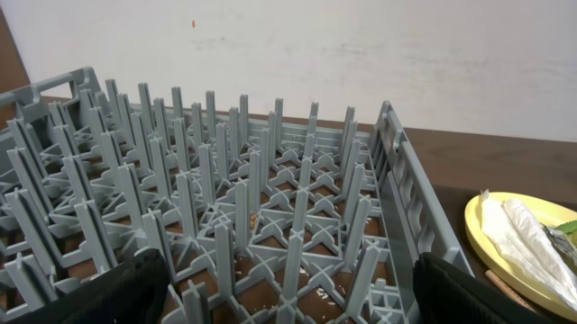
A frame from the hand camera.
Relative to my fingers, the plate seen at (552, 214) is on my right.
The straight-line distance between the gripper tips and the grey dish rack seen at (285, 211) is 26.2 centimetres.
